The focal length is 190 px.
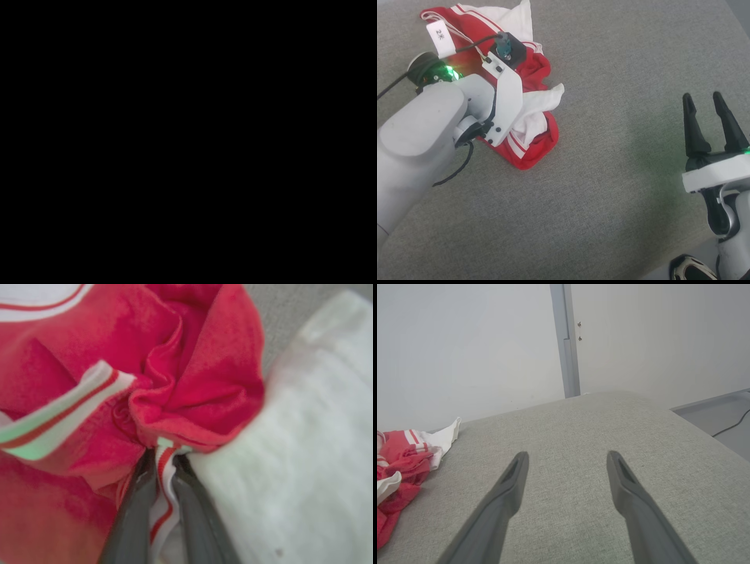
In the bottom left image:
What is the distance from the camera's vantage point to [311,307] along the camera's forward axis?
131 mm

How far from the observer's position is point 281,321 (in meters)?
0.126

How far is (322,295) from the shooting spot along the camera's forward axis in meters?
0.134

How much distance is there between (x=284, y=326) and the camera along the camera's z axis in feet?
0.412

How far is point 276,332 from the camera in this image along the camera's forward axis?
0.124 meters
